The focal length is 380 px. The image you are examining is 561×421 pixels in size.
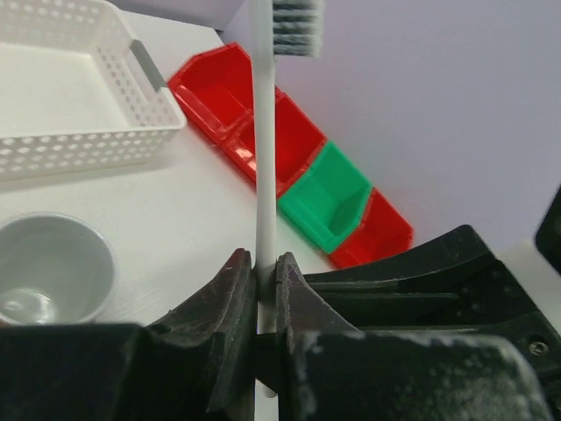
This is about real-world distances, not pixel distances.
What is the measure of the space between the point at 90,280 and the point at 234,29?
733mm

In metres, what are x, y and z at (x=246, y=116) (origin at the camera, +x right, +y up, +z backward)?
(-0.051, 0.143, -0.580)

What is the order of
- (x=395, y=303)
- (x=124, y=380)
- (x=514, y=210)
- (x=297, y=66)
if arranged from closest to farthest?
(x=124, y=380) → (x=395, y=303) → (x=514, y=210) → (x=297, y=66)

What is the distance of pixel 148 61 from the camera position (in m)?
0.48

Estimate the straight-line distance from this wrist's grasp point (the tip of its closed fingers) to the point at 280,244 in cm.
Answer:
43.8

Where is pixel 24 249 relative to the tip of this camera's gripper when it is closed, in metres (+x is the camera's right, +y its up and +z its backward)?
(-0.173, -0.009, -0.112)

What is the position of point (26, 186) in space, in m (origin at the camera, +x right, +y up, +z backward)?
(-0.259, 0.024, -0.384)

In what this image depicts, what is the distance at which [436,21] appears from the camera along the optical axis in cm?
62.1

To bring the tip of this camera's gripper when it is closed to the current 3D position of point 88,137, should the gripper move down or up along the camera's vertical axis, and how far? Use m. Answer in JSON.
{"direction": "up", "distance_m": 0.091}

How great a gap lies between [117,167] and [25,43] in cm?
19.3

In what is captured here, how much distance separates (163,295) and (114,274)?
0.17m

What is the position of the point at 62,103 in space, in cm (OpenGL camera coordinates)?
(-26.8, 13.1, -46.4)

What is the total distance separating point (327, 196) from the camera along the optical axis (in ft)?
2.43

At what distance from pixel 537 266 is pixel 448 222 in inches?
21.37

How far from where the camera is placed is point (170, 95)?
47.2 centimetres

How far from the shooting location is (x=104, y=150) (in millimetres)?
414

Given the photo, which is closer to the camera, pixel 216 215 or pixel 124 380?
pixel 124 380

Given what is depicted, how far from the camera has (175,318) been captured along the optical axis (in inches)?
3.24

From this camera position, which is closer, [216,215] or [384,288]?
[384,288]

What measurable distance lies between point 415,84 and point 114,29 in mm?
483

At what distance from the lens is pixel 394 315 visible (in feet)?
0.56

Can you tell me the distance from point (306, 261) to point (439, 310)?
43.3 centimetres

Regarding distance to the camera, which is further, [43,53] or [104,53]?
[104,53]

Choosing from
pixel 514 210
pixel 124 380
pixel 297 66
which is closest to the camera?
pixel 124 380

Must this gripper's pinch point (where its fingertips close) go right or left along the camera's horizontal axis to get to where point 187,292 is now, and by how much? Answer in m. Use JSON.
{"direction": "left", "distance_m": 0.103}

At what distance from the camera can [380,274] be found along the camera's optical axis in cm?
17.7

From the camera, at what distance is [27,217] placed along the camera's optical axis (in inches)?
9.50
